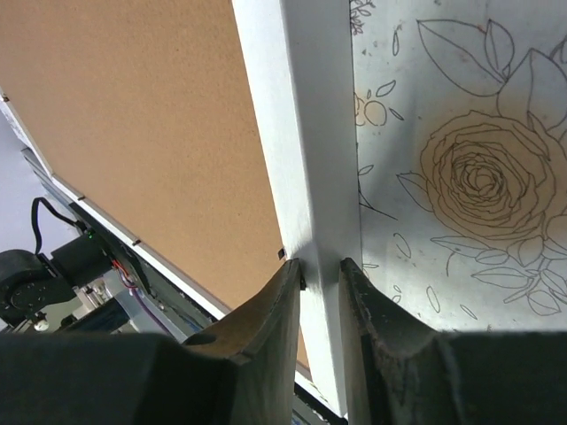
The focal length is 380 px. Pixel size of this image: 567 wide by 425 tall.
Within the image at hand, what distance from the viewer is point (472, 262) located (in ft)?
0.38

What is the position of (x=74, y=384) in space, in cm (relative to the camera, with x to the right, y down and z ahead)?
(-1.7, 1.4, 3.2)

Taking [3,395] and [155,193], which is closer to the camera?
[3,395]

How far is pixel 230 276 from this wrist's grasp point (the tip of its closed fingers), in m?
0.13

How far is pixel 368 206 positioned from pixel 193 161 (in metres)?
0.12

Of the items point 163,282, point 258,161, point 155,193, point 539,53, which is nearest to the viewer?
point 539,53

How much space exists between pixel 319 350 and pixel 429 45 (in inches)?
5.31

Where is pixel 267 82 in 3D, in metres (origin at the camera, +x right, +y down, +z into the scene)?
(-0.004, -0.037, 0.112)

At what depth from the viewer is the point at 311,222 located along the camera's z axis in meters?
0.13

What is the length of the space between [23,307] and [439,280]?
532 millimetres

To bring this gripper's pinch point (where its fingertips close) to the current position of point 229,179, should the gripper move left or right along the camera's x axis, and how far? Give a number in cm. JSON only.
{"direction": "left", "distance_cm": 4.1}

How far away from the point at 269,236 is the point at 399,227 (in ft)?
0.27

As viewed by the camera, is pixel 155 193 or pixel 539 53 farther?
pixel 155 193

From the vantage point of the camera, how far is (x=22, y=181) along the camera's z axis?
30.06 inches

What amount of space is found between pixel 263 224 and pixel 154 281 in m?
0.34

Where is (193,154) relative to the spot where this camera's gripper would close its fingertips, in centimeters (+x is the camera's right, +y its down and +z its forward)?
(-6.2, -5.1, 6.6)

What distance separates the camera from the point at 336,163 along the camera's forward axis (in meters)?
0.13

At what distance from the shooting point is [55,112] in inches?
14.02

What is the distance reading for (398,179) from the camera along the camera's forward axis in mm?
122

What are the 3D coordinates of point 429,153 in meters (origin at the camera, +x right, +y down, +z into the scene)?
(0.043, -0.017, 0.108)

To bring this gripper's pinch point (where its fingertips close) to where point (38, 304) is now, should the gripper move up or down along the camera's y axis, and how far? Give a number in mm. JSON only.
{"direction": "down", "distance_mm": 95}

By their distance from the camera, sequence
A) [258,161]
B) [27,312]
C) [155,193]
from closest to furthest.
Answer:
[258,161]
[155,193]
[27,312]

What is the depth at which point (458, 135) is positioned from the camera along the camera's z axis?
9.8cm

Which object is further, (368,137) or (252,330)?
(368,137)

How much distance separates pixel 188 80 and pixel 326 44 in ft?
0.30

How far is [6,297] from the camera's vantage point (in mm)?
486

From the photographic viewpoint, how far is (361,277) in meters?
0.11
